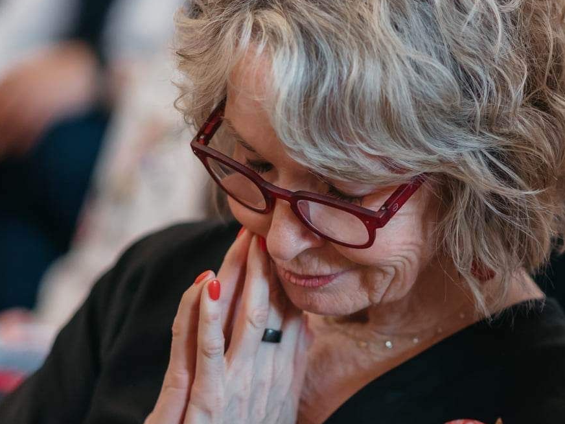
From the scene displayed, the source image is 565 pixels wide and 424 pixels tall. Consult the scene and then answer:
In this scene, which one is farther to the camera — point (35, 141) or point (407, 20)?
point (35, 141)

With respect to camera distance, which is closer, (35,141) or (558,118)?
(558,118)

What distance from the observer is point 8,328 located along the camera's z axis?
5.51m

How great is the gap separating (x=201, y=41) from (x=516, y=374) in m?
0.55

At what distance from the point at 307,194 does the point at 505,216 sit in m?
0.32

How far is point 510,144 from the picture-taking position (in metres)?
2.71

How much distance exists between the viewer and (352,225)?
2.61 m

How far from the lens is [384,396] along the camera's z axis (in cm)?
290

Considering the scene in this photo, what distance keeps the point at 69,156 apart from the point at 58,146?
0.07 meters

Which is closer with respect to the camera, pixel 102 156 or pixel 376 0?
pixel 376 0

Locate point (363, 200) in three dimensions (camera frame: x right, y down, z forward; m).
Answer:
(0.09, -0.01, 2.61)

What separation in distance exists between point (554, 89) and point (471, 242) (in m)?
0.22

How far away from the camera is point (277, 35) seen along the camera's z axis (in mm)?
2501

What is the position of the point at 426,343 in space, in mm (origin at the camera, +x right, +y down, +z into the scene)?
(178, 163, 2966)

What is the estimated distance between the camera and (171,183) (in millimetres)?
5623

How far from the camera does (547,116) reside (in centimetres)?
278

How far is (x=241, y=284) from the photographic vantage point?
9.29 feet

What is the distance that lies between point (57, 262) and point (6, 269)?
0.19 metres

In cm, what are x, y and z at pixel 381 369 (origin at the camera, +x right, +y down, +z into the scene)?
(12, 20, 297)

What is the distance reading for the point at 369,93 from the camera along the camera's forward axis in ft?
8.12

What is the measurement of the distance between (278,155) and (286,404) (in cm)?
42
